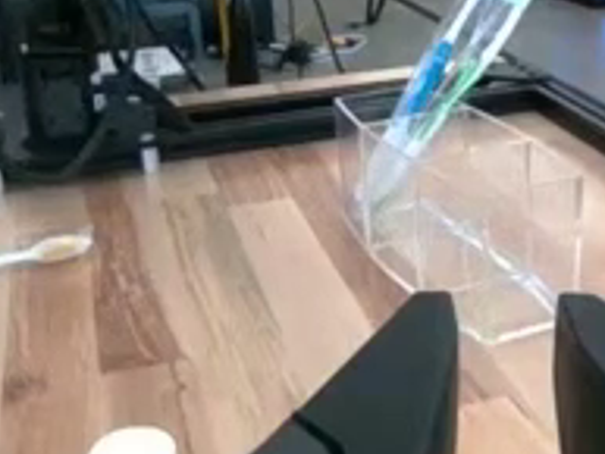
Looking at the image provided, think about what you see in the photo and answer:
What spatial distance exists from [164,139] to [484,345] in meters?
0.375

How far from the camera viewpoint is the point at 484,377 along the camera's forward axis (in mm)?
457

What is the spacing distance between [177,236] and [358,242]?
113 mm

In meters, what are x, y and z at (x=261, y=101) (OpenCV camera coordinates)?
(-0.032, -0.106, 0.853)

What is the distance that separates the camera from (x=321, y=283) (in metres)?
0.556

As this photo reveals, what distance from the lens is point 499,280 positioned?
521mm

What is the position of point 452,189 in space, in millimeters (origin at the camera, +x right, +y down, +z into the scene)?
(85, -21, 557)

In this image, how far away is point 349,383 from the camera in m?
0.082

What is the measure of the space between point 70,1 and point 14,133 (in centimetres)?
11.7

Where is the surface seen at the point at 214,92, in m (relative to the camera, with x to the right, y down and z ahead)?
(-0.072, -0.115, 0.866)

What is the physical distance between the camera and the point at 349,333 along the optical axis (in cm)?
50.3

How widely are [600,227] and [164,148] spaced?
1.142 feet

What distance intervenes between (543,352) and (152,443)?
24.8cm

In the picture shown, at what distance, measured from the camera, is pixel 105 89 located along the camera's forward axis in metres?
0.764

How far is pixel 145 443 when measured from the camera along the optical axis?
0.909ft

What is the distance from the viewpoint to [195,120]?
828 millimetres

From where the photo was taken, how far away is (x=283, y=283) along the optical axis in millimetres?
560
